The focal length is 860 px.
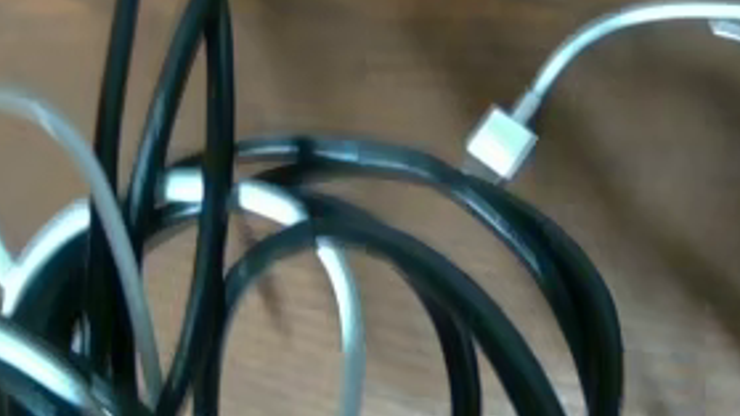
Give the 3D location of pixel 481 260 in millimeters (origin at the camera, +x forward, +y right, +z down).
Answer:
(225, 29, 14)

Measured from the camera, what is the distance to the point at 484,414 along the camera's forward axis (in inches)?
8.49

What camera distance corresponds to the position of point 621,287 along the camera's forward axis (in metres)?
0.21

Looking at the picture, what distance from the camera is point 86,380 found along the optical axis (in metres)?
0.13

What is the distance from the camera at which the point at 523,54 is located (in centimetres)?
23.1

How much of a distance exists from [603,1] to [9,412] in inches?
6.73

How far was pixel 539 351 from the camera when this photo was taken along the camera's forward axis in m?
0.21

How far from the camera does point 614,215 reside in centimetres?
21.0

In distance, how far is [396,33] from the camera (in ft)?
0.83

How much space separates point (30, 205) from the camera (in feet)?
1.05

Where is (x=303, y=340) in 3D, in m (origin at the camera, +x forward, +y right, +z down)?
(0.248, -0.019, 0.038)

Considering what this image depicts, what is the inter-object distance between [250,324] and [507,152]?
3.69 inches

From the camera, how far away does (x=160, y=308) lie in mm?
279

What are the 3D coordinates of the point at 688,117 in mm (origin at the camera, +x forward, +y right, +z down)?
(206, 76, -21)

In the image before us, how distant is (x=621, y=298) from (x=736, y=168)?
1.56 inches
